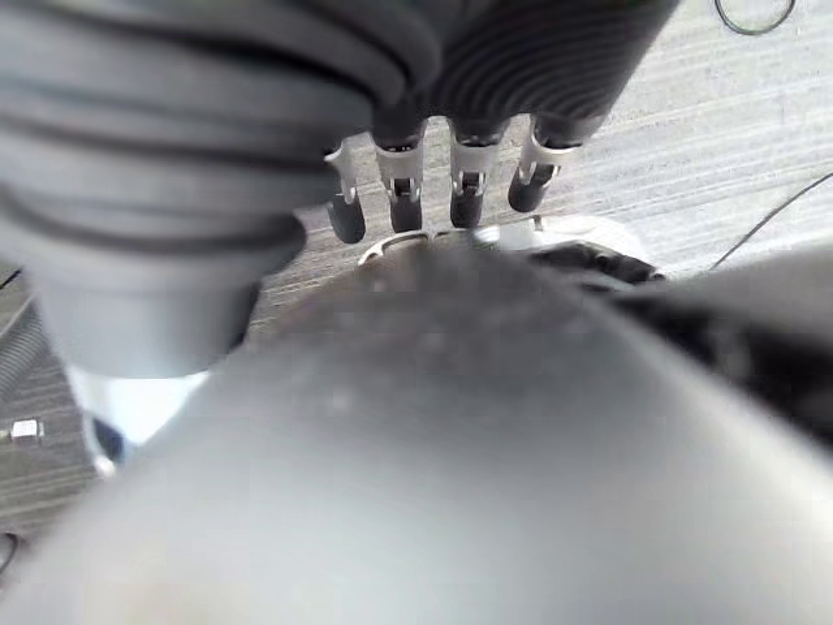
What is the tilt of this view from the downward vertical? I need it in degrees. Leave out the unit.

8

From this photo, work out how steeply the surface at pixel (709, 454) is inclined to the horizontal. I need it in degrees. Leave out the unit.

59

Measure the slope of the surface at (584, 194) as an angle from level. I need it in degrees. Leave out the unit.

0

